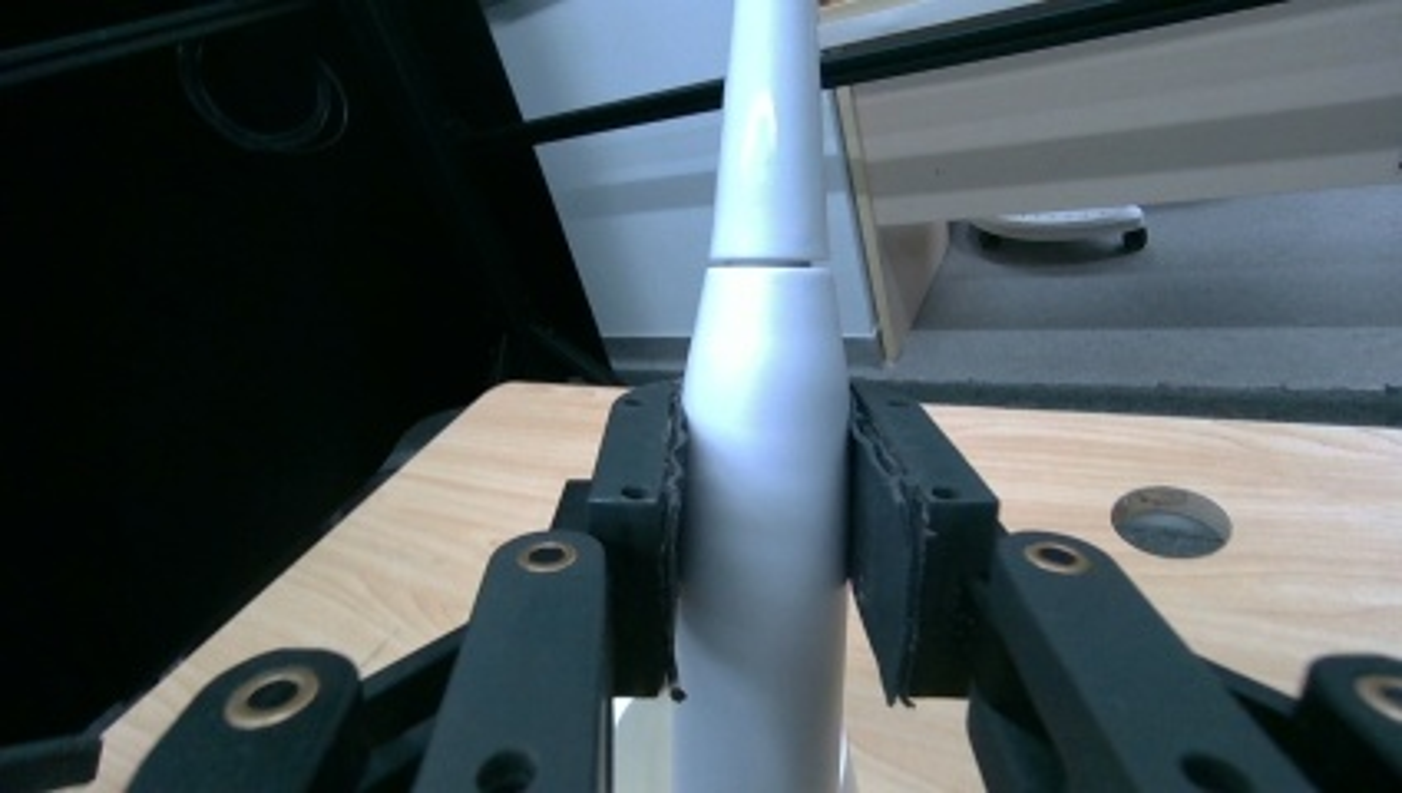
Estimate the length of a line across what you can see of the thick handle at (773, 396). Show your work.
Actual size ≈ 2.1 cm
Edges: (681, 394), (846, 399)
Apparent size = √((846 − 681)² + (399 − 394)²) = 165 px
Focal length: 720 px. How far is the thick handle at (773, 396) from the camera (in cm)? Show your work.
Depth = focal length × actual size ÷ apparent size = 720 × 2.1 ÷ 165 = 9.2 cm
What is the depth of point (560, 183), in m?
1.701
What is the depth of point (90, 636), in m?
1.058
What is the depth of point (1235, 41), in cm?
104.4
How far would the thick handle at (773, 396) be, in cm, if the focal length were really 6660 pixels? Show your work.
Depth = focal length × actual size ÷ apparent size = 6660 × 2.1 ÷ 165 = 84.8 cm
